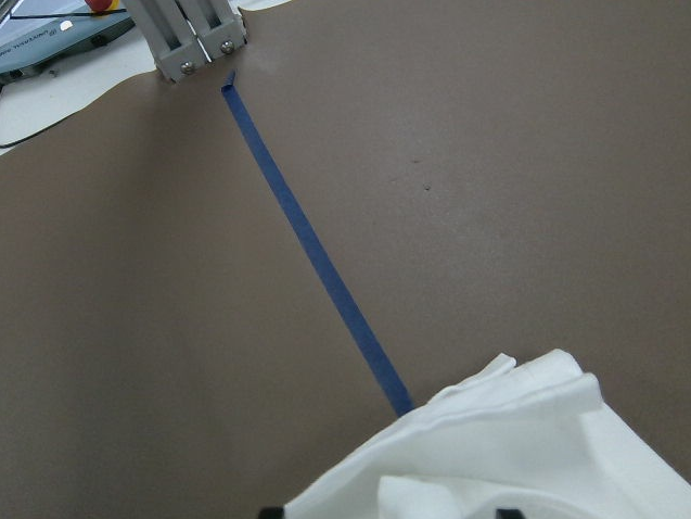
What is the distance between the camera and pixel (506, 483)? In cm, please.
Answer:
Approx. 20 centimetres
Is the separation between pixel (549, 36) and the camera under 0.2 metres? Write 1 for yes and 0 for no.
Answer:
0
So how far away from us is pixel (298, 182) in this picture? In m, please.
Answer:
Approx. 0.31 metres
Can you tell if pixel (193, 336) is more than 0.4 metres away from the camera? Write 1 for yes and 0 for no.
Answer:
0
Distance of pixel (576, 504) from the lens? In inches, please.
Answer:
Approx. 8 inches
